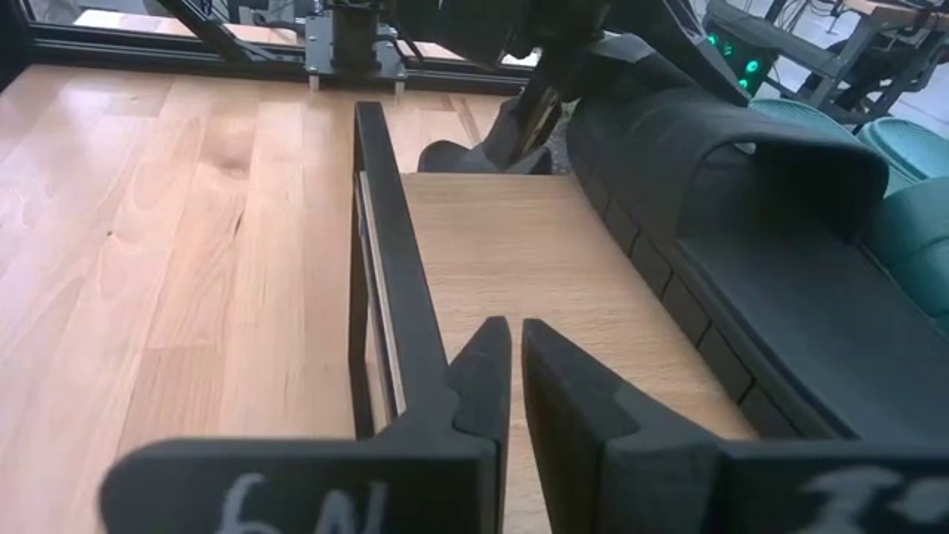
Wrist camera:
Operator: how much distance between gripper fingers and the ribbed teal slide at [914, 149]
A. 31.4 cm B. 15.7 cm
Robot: A
